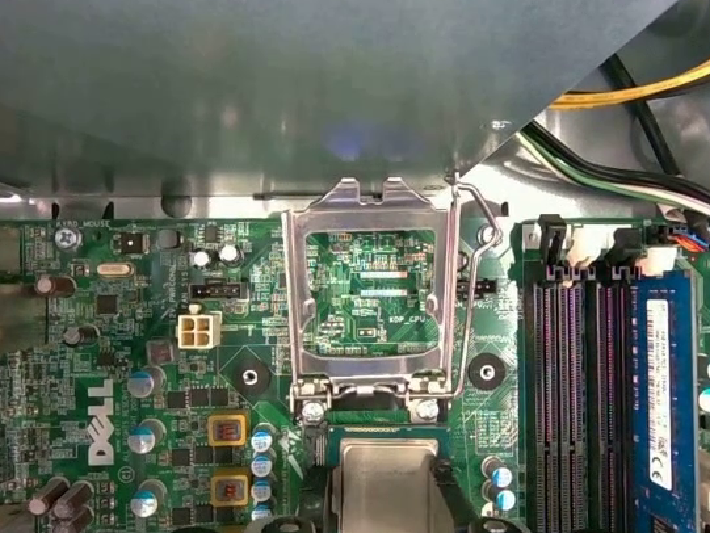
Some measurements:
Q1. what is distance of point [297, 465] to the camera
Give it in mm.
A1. 162 millimeters from the camera.

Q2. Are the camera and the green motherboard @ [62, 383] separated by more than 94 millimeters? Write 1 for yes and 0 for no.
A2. 1

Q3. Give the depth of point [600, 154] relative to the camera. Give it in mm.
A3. Maybe 182 millimeters.

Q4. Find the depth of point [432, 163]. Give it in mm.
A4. Estimated at 132 millimeters.

